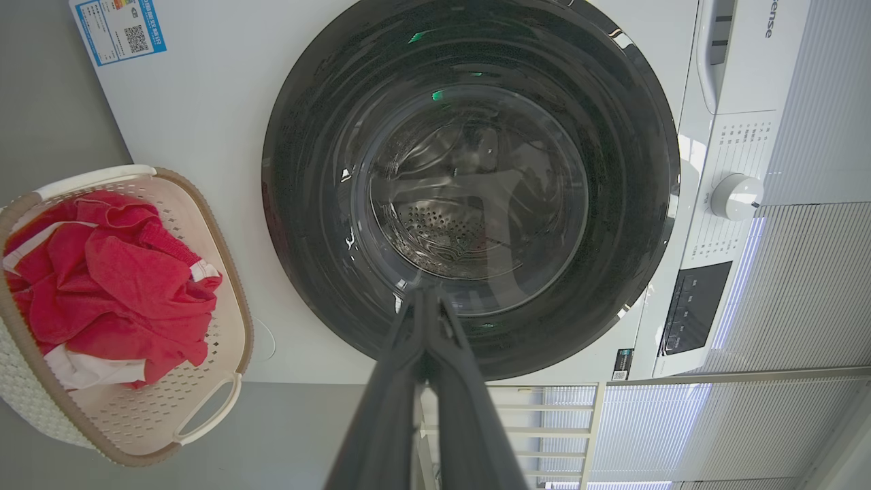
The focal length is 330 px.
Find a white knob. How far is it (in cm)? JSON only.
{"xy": [738, 196], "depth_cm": 33.7}
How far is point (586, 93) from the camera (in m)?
0.304
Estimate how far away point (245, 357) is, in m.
0.435
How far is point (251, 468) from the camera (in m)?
0.616
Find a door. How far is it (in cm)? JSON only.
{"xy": [469, 184], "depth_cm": 40.9}
